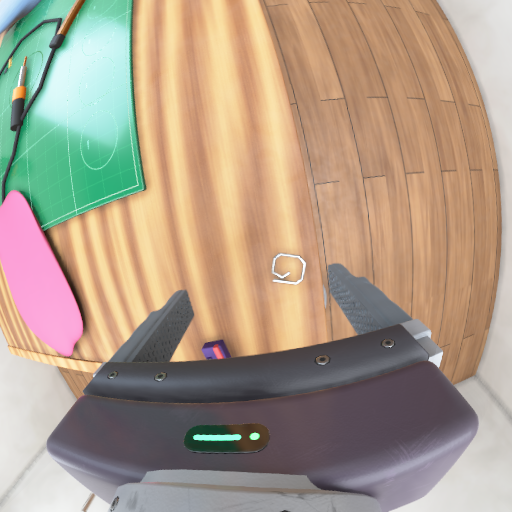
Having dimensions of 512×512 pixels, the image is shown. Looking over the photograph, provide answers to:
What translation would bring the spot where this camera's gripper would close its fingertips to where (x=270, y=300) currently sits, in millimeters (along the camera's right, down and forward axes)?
(16, 28, 112)

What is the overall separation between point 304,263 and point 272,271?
0.039 meters

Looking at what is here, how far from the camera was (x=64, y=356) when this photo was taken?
38.0cm

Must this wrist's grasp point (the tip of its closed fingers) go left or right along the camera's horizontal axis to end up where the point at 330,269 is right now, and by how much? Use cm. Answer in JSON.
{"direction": "right", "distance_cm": 5.2}

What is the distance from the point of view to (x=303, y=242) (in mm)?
275

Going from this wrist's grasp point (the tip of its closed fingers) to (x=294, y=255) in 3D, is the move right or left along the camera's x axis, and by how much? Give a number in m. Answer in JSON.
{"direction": "right", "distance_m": 0.043}

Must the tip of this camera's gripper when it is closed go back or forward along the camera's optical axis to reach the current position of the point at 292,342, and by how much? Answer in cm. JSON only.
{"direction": "forward", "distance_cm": 12.3}

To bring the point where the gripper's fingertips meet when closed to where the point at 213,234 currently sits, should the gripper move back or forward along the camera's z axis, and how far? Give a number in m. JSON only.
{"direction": "forward", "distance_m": 0.099}

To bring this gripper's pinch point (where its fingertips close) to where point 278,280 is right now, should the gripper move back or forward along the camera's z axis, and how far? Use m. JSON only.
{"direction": "forward", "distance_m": 0.101}

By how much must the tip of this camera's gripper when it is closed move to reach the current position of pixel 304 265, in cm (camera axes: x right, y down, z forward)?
(5.5, -1.7, 9.3)

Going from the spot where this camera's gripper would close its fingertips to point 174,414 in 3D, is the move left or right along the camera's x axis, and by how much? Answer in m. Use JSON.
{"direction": "left", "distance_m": 0.022}

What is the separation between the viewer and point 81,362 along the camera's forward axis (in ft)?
1.199

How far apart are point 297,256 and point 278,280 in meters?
0.037

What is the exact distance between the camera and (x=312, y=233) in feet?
0.890

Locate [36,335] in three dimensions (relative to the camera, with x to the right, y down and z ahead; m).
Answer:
(-0.520, 0.188, 0.378)

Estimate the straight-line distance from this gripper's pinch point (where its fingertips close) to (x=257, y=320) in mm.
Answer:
132

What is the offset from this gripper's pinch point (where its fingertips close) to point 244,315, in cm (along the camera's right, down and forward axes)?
(-1.7, 4.9, 12.0)

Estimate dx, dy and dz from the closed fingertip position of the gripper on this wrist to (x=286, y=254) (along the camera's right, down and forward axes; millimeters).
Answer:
(33, -30, 93)

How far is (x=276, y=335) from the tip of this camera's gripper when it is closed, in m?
0.148

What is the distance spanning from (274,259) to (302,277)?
4.0cm
